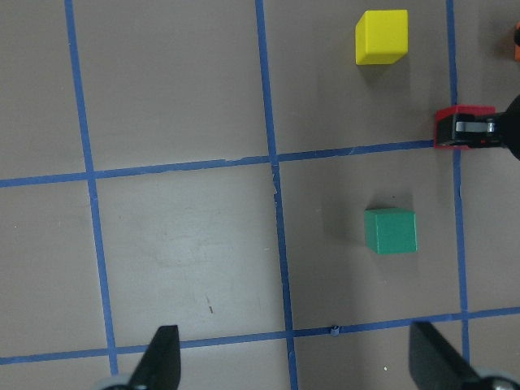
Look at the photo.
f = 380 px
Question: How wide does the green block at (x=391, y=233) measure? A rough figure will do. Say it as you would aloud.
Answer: Two inches.

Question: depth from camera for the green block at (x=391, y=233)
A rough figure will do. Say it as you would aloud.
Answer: Eighteen inches.

